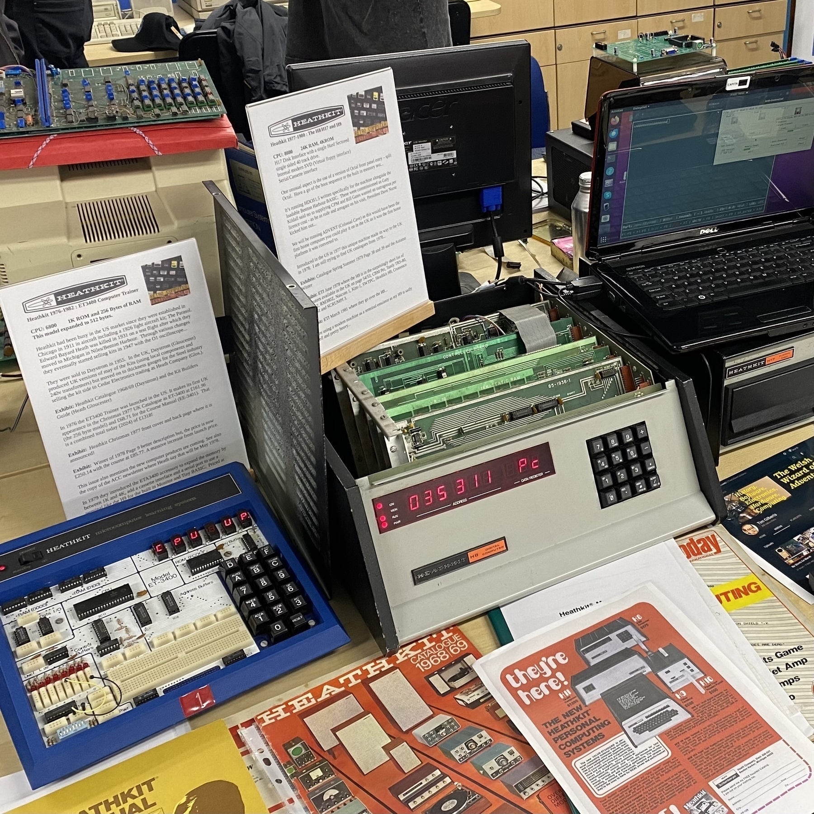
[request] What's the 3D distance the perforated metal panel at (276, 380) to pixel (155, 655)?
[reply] around 1.0ft
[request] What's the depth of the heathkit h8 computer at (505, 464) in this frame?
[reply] around 4.2ft
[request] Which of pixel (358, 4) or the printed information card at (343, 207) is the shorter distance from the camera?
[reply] the printed information card at (343, 207)
